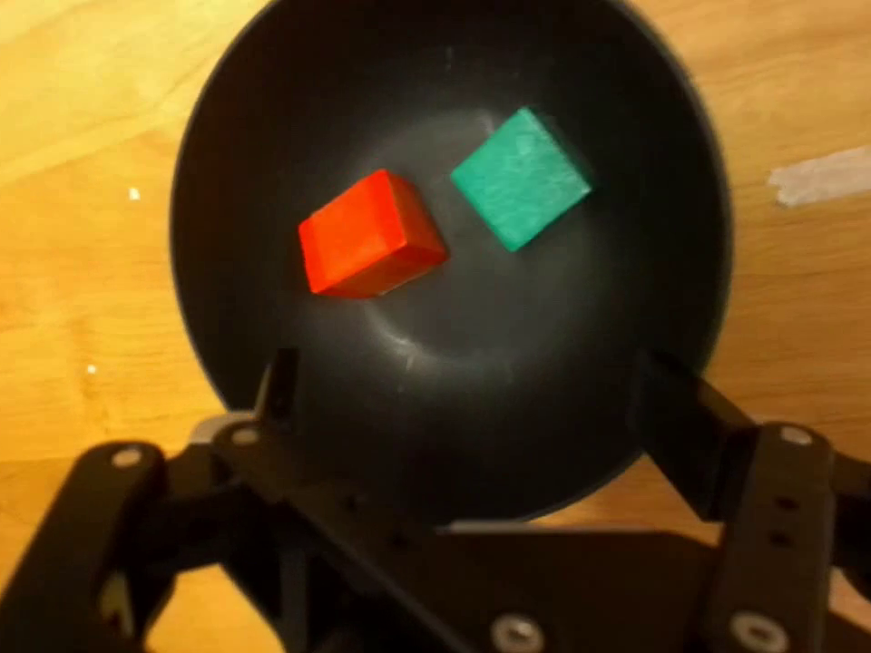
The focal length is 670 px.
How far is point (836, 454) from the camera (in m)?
0.12
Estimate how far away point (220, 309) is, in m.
0.25
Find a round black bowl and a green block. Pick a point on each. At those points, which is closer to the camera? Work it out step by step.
Round black bowl: pixel (486, 312), depth ≈ 25.4 cm
Green block: pixel (523, 179), depth ≈ 22.1 cm
Depths: 22.1 < 25.4
Closer: green block
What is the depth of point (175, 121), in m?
0.30
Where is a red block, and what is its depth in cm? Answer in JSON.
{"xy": [368, 238], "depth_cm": 22.8}
